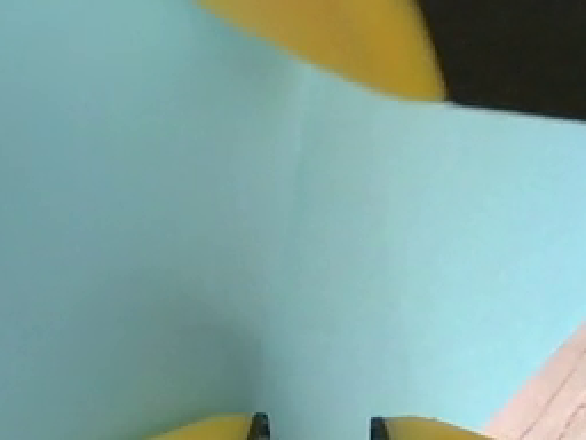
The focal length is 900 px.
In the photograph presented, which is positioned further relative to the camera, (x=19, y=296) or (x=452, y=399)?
(x=452, y=399)

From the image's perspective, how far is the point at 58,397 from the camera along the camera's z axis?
93 mm

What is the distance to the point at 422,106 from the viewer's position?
10.9cm

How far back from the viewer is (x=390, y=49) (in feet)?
0.210

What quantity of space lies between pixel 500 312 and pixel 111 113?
57mm

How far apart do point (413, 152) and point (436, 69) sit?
0.046m

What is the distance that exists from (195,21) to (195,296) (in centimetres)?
3.0

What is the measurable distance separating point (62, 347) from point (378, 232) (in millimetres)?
38

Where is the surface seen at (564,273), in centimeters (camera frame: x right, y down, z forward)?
(3.6, 0.7, 12.1)

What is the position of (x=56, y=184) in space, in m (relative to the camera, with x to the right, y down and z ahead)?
(-0.024, -0.004, 0.091)

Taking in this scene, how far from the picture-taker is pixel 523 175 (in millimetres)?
117

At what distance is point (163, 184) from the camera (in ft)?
0.314

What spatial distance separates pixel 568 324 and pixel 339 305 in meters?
0.036

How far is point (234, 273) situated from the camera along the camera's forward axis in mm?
100

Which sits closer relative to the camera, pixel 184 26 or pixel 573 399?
pixel 184 26

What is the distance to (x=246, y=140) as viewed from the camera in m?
0.099

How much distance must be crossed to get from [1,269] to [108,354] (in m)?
0.014

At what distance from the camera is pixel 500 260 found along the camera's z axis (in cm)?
11.6

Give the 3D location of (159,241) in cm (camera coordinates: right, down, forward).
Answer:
(-1.4, 0.2, 9.6)

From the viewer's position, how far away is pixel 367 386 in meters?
0.109

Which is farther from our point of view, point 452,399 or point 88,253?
point 452,399
